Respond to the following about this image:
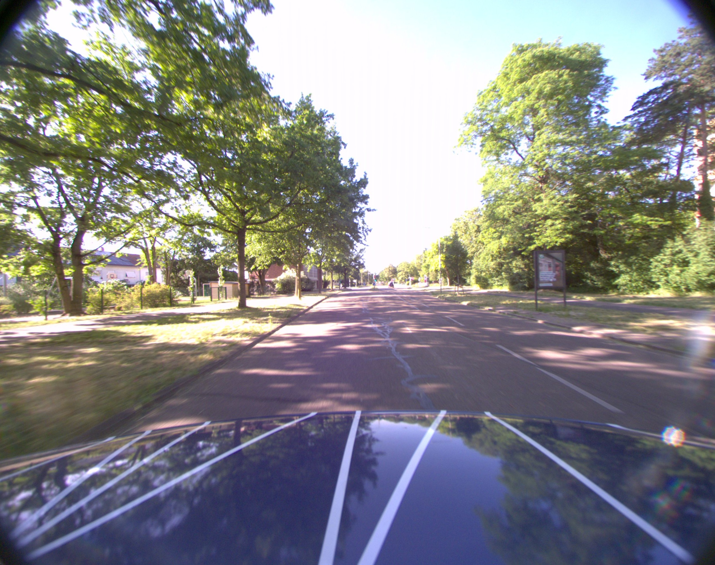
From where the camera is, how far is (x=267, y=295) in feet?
124

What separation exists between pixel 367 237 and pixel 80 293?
2369 cm

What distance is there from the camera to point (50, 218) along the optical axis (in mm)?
15468

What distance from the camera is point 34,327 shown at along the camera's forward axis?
35.4ft

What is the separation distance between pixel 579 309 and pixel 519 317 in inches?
156

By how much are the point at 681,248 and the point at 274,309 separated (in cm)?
2685

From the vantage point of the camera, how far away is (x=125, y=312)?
16468mm

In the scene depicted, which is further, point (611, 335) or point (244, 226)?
point (244, 226)

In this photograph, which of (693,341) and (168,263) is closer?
(693,341)

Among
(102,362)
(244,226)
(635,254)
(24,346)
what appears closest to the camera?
(102,362)

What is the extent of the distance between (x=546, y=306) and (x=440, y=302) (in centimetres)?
729

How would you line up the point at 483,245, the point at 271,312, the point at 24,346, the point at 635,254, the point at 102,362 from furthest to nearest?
the point at 483,245, the point at 635,254, the point at 271,312, the point at 24,346, the point at 102,362

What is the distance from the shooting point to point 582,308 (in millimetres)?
13128

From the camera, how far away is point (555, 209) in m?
18.2

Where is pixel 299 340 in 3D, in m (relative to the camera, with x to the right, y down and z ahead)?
(-1.83, 1.68, 7.71)

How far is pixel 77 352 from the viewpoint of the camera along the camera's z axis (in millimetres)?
6773

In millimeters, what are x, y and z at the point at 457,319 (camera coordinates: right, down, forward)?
(4313, 1498, 10944)

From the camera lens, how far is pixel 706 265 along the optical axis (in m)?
15.1

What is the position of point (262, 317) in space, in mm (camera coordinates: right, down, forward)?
(-4856, 1634, 12596)

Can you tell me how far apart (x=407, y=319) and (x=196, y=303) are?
20804 millimetres

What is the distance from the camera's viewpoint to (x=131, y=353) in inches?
256

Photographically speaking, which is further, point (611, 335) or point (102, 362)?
point (611, 335)

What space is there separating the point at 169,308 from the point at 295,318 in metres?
13.2
